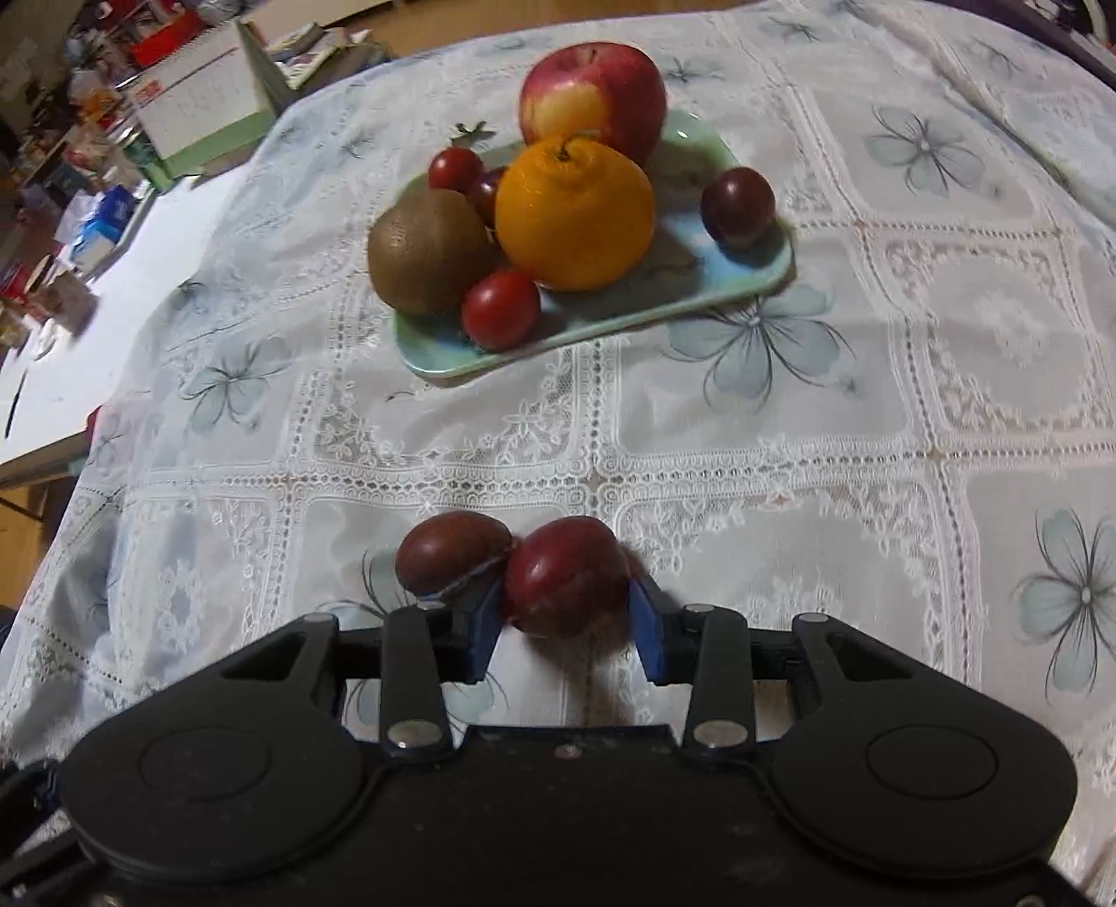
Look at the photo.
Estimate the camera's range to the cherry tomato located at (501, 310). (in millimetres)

approx. 204mm

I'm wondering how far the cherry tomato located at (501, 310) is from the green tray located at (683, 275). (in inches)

approx. 3.4in

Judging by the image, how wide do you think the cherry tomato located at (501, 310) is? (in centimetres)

approx. 3.5cm

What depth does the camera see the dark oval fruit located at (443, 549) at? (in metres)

approx. 0.145m

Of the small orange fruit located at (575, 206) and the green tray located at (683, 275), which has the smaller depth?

the small orange fruit

